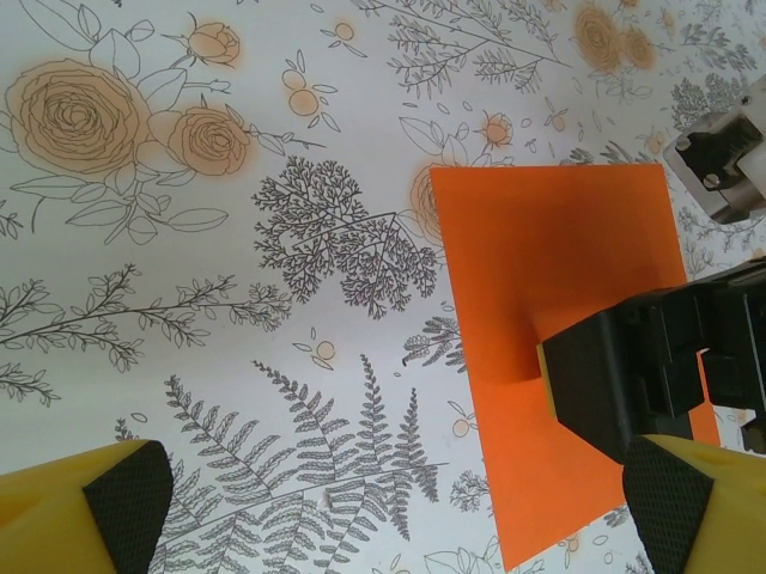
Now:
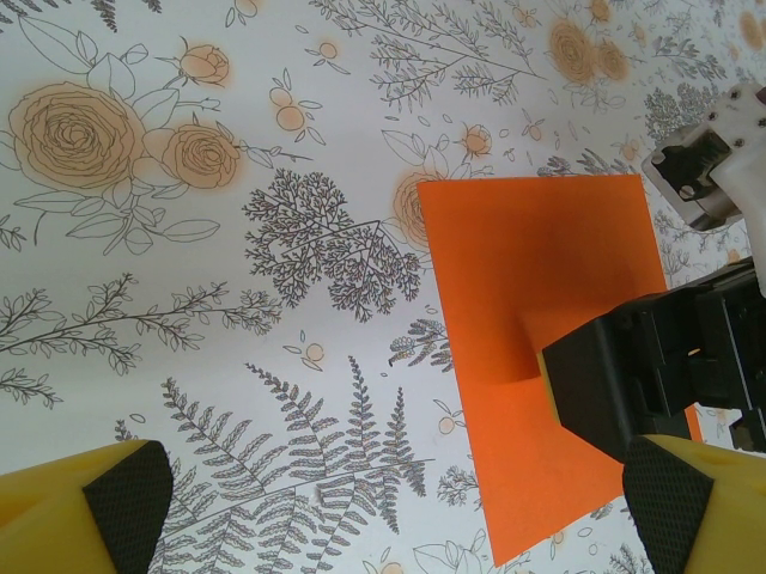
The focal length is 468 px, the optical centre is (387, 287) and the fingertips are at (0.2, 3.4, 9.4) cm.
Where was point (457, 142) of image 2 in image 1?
[477, 132]
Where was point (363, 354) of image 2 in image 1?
[375, 353]
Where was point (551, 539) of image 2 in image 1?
[565, 546]
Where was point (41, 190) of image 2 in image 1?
[39, 174]
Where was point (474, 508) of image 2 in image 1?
[488, 515]
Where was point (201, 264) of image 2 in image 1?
[208, 256]
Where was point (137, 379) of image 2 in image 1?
[138, 376]
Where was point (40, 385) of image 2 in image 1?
[36, 382]
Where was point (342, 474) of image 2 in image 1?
[352, 478]
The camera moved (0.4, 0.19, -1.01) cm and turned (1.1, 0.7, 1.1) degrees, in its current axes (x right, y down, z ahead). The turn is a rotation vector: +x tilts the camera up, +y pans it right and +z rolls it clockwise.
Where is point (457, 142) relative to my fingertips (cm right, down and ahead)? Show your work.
Same point in image 1: (477, 132)
Lens distortion: small
Corrected for the turn = (477, 132) rotated by (-1.1, -0.7, -1.1) degrees = (468, 141)
Parallax in x = 468 - 457 = 11 px
Pixels from centre = 468 - 387 = 81 px
Depth = (focal length * move right - pixels from centre * move ahead) / parallax = (468 * 0.4 - 81 * (-1.01)) / 11 = (187.2 - (-81.81)) / 11 = 269.01 / 11 = 24.5 cm
Right of the camera = (x - centre x) * depth / focal length = (457 - 387) * 24.5 / 468 = 3.7 cm
Down from the camera = (y - centre y) * depth / focal length = (142 - 287) * 24.5 / 468 = -7.6 cm
Offset = (right, down, depth) - fingertips = (3.7, -7.6, 24.5) - (0.2, 3.4, 9.4) = (3.5, -11.0, 15.1) cm
Is that point where the fingertips would close? no
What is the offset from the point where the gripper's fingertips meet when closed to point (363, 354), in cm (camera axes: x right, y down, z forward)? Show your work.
Same point in image 1: (375, 353)
Lens distortion: small
Corrected for the turn = (375, 353) rotated by (-1.1, -0.7, -1.1) degrees = (371, 362)
Parallax in x = 371 - 363 = 8 px, too small to triangulate
Depth by eye ~ 20.4 cm
Right of the camera = (x - centre x) * depth / focal length = (363 - 387) * 20.4 / 468 = -1.0 cm
Down from the camera = (y - centre y) * depth / focal length = (354 - 287) * 20.4 / 468 = 2.9 cm
Offset = (right, down, depth) - fingertips = (-1.0, 2.9, 20.4) - (0.2, 3.4, 9.4) = (-1.2, -0.5, 11.0) cm
Is that point where the fingertips would close? no
